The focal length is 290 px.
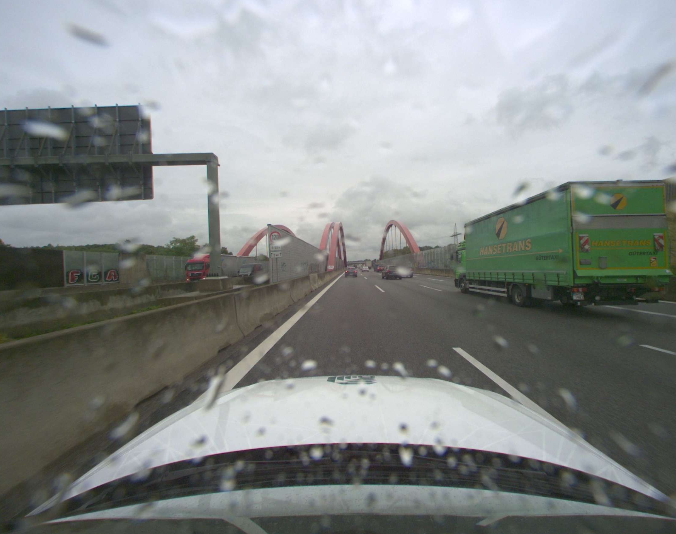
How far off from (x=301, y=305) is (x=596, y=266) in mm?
9219

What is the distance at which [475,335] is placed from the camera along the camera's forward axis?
6.24 metres

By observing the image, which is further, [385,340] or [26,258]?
[26,258]

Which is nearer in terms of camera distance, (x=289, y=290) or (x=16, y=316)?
(x=16, y=316)

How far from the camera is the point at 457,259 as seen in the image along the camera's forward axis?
641 inches

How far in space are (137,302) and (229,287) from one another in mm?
4556

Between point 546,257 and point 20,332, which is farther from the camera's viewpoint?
point 546,257

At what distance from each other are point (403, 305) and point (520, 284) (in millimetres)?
4354

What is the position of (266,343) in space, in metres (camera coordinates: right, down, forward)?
(-1.43, 1.53, 5.99)

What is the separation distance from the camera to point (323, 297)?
14693 millimetres

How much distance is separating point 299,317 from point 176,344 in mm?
4873

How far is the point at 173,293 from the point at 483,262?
47.0ft

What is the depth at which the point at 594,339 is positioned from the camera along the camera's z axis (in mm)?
5743

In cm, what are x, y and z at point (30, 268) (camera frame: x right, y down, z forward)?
(-2442, 14, 2424)

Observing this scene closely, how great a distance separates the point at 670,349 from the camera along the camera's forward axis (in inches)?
196

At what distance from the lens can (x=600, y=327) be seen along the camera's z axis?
6806 mm

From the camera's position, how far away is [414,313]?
9289 millimetres

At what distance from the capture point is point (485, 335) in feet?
20.5

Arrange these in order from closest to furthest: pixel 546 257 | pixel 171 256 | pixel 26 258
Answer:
pixel 546 257
pixel 26 258
pixel 171 256

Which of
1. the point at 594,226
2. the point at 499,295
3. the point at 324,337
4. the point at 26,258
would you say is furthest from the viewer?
the point at 26,258

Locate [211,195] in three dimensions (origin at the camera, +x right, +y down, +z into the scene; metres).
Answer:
(-6.31, -3.52, 14.85)

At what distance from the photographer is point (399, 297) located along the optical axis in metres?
14.3

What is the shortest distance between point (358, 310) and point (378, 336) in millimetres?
3971
